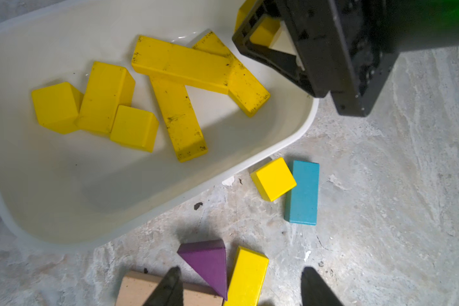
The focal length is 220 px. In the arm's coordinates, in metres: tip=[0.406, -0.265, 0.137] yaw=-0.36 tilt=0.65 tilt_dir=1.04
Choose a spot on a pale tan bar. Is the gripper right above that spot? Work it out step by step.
Pale tan bar: pixel (136, 292)
Spot straight below the gripper: (225, 228)
Error right in the image ≈ -0.077 m
Error up in the image ≈ -0.045 m
Image right, in the arm's axes = (cos(yaw), sin(yaw)) = (cos(-0.36), sin(-0.36)) = (0.936, -0.352)
Image up, in the arm's axes = (-sin(yaw), cos(yaw)) = (0.352, 0.936)
Move = error right * image right + error up * image up = -0.077 * (0.936, -0.352) + (-0.045) * (0.352, 0.936) = (-0.088, -0.015) m
New position = tip + move = (0.406, -0.265) + (-0.088, -0.015) = (0.318, -0.280) m
Distance to move = sqrt((-0.088)^2 + (-0.015)^2) = 0.089 m
Lined up (within 0.02 m)? 0.089 >= 0.02, so no
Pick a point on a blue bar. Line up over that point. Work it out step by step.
Blue bar: pixel (302, 192)
Spot straight below the gripper: (225, 228)
Error right in the image ≈ 0.077 m
Error up in the image ≈ 0.034 m
Image right, in the arm's axes = (cos(yaw), sin(yaw)) = (cos(-0.36), sin(-0.36)) = (0.936, -0.352)
Image up, in the arm's axes = (-sin(yaw), cos(yaw)) = (0.352, 0.936)
Move = error right * image right + error up * image up = 0.077 * (0.936, -0.352) + 0.034 * (0.352, 0.936) = (0.084, 0.005) m
New position = tip + move = (0.406, -0.265) + (0.084, 0.005) = (0.490, -0.260) m
Distance to move = sqrt(0.084^2 + 0.005^2) = 0.084 m
Lined up to begin with (within 0.02 m)? 0.084 >= 0.02, so no
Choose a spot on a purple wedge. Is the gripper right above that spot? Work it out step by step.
Purple wedge: pixel (208, 263)
Spot straight below the gripper: (225, 228)
Error right in the image ≈ -0.015 m
Error up in the image ≈ -0.022 m
Image right, in the arm's axes = (cos(yaw), sin(yaw)) = (cos(-0.36), sin(-0.36)) = (0.936, -0.352)
Image up, in the arm's axes = (-sin(yaw), cos(yaw)) = (0.352, 0.936)
Move = error right * image right + error up * image up = -0.015 * (0.936, -0.352) + (-0.022) * (0.352, 0.936) = (-0.022, -0.015) m
New position = tip + move = (0.406, -0.265) + (-0.022, -0.015) = (0.384, -0.280) m
Distance to move = sqrt((-0.022)^2 + (-0.015)^2) = 0.027 m
Lined up (within 0.02 m)? 0.027 >= 0.02, so no
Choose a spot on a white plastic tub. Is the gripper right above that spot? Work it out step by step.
White plastic tub: pixel (69, 188)
Spot straight below the gripper: (225, 228)
Error right in the image ≈ -0.142 m
Error up in the image ≈ 0.036 m
Image right, in the arm's axes = (cos(yaw), sin(yaw)) = (cos(-0.36), sin(-0.36)) = (0.936, -0.352)
Image up, in the arm's axes = (-sin(yaw), cos(yaw)) = (0.352, 0.936)
Move = error right * image right + error up * image up = -0.142 * (0.936, -0.352) + 0.036 * (0.352, 0.936) = (-0.120, 0.084) m
New position = tip + move = (0.406, -0.265) + (-0.120, 0.084) = (0.286, -0.181) m
Distance to move = sqrt((-0.120)^2 + 0.084^2) = 0.146 m
Lined up (within 0.02 m)? 0.146 >= 0.02, so no
